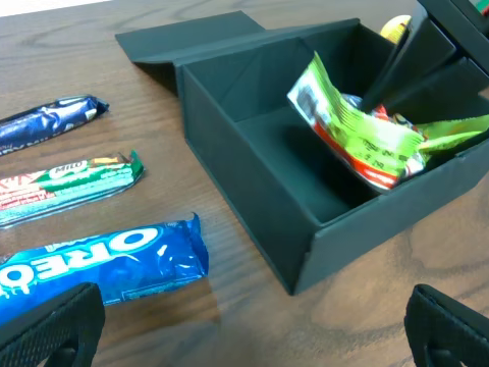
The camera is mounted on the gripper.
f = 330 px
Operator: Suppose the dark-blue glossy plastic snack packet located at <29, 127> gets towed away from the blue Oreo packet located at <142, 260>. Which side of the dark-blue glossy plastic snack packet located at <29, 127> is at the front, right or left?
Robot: left
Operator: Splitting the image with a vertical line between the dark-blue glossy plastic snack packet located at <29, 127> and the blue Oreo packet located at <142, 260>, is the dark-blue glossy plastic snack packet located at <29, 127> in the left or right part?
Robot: left
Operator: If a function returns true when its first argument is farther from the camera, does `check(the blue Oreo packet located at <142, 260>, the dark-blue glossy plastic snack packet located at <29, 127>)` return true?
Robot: no
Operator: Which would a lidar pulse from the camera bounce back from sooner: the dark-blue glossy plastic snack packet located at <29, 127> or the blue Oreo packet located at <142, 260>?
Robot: the blue Oreo packet
